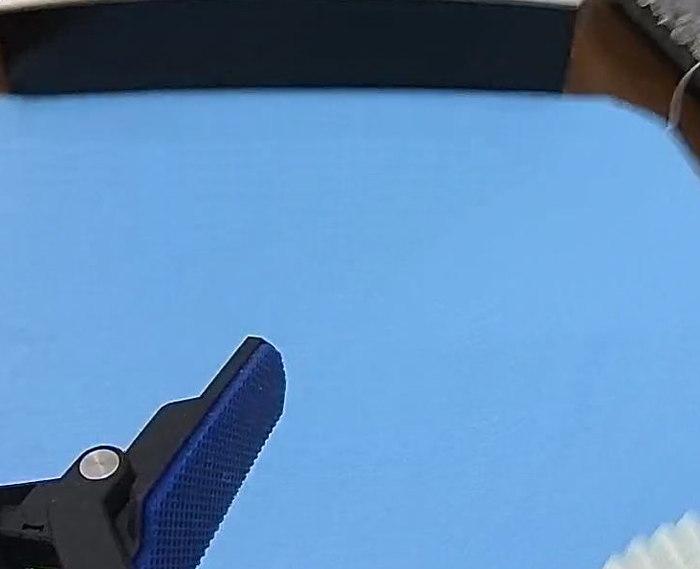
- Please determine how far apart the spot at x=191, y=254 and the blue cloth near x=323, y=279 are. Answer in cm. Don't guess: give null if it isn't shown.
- 8.9 cm.
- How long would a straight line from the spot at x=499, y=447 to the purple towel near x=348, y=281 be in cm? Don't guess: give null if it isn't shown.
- null
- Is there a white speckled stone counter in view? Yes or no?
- No.
